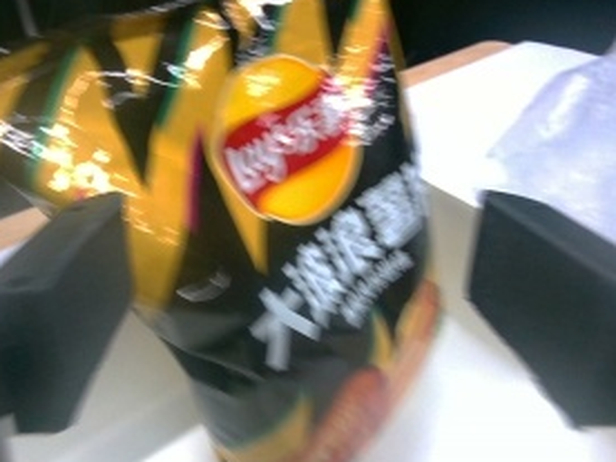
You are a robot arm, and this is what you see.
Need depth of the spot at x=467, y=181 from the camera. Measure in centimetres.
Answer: 41.9 cm.
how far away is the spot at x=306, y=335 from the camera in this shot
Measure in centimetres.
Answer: 14.9 cm.
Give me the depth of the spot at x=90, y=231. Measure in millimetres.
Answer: 81 mm.
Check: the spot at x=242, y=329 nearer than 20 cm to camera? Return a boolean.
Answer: True
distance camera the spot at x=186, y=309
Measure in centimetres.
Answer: 13.0 cm.
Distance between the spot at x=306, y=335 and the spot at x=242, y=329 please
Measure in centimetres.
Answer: 2.4 cm.
